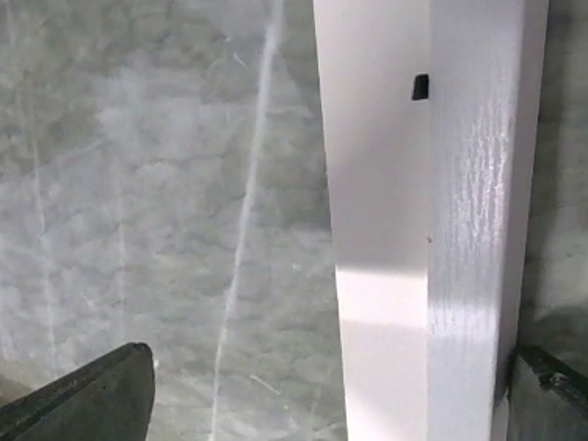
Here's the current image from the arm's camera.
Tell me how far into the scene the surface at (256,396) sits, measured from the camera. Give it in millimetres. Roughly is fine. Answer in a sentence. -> I'd say 208 millimeters.
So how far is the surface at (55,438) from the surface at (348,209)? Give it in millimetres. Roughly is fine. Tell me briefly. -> 76 millimeters
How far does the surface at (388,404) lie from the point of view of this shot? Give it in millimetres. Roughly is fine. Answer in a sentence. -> It's roughly 168 millimeters from the lens.
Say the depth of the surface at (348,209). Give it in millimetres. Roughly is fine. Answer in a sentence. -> The depth is 150 millimeters.
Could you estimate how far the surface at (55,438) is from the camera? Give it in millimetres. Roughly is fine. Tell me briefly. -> 102 millimeters from the camera.
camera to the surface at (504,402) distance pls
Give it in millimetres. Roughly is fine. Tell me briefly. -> Roughly 146 millimeters.
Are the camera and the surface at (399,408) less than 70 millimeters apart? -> Nope
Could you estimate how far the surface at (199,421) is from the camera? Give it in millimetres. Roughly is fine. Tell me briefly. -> Roughly 234 millimeters from the viewpoint.
